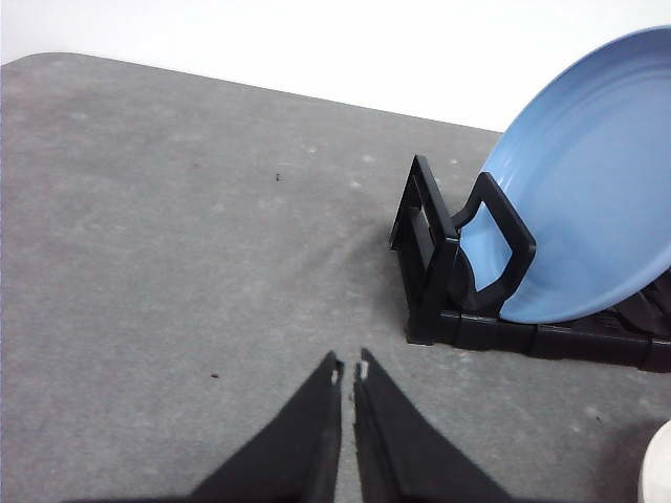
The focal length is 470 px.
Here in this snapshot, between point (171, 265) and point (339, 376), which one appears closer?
point (339, 376)

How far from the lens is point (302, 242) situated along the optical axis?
37.8 cm

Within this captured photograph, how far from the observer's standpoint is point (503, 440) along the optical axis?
25.5 cm

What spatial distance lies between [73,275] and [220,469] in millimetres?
271

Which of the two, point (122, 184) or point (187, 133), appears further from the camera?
point (187, 133)

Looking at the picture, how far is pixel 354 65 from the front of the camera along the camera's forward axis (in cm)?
68.1

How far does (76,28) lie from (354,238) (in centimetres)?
55.1

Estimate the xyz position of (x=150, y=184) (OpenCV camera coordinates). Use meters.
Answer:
(-0.169, -0.056, 0.407)

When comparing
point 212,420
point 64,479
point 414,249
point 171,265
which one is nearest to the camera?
point 64,479

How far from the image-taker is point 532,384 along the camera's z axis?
29.4 centimetres

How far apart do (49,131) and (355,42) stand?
40.1cm

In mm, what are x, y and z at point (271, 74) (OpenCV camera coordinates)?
(-113, -255, 691)

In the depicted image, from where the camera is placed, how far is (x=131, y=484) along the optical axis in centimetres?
19.9

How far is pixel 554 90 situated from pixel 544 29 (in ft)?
1.149

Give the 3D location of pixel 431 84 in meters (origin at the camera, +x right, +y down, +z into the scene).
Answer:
(0.120, -0.242, 0.695)

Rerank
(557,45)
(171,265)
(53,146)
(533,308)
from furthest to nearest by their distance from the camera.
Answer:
(557,45) → (53,146) → (171,265) → (533,308)

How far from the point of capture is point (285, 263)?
350mm

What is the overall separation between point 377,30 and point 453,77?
126mm

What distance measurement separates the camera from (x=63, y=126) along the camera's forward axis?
471 millimetres

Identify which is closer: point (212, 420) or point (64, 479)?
point (64, 479)

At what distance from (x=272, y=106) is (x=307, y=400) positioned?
0.598 meters

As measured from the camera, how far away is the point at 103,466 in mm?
203

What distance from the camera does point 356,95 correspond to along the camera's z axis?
706 mm
